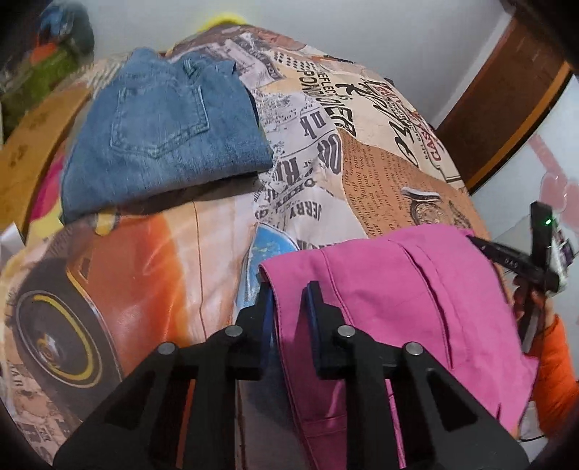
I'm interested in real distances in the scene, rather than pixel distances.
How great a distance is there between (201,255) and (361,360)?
0.144 meters

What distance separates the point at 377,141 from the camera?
0.284 meters

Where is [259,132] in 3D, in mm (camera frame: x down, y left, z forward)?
(-95, 29, 193)

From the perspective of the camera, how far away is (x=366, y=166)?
25.6cm

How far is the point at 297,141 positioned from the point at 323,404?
0.268m

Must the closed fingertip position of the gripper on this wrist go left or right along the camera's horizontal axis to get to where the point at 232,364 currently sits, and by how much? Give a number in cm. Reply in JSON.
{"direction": "left", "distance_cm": 1.9}

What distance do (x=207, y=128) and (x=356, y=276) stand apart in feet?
0.586

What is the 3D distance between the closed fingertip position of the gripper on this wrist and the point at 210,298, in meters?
0.060

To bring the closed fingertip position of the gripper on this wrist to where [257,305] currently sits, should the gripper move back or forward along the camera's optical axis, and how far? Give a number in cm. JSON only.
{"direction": "back", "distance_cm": 3.4}

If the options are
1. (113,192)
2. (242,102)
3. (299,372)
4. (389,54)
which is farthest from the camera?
(389,54)

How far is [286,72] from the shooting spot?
0.409 meters

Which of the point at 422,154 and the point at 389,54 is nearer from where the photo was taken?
the point at 422,154

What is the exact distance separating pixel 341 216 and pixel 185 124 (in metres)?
0.167

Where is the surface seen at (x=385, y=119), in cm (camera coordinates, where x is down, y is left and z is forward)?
(-19.0, -15.8, 31.3)

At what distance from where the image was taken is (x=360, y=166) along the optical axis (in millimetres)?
250

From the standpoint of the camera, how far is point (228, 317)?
133 millimetres

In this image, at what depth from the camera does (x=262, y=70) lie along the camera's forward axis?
1.228 ft

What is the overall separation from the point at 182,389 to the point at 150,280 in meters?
0.113

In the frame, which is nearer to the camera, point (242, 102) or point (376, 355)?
point (376, 355)

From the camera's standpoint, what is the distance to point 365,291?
11.3cm

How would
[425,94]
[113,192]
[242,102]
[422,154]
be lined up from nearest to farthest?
[113,192] < [242,102] < [422,154] < [425,94]

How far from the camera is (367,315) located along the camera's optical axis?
108 mm

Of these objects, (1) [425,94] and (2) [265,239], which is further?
(1) [425,94]

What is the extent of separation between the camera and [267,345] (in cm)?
8.0

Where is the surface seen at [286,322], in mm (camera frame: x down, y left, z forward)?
(43, 2, 102)

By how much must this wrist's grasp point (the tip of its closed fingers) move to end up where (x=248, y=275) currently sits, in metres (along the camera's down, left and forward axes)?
(-0.008, 0.027, 0.009)

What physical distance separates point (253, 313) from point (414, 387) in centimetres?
7.0
